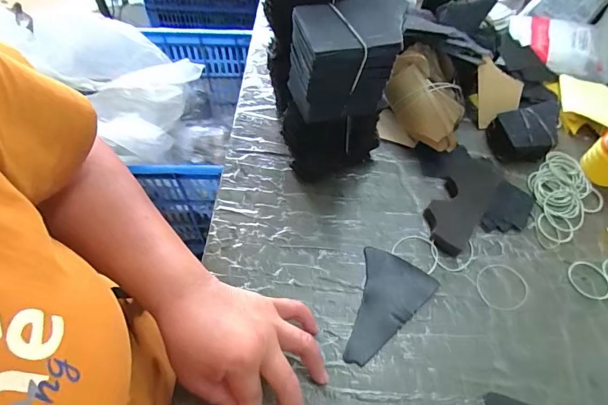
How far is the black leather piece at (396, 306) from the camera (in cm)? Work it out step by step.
Opposite edges: (383, 250), (360, 366)
Actual size: about 12.2 cm
Size in pixels = sqrt((383 - 360)^2 + (366 - 250)^2) = 118 px
Focal length: about 390 px
Distance = focal length * actual size / size in pixels = 390 * 12.2 / 118 = 40.3 cm
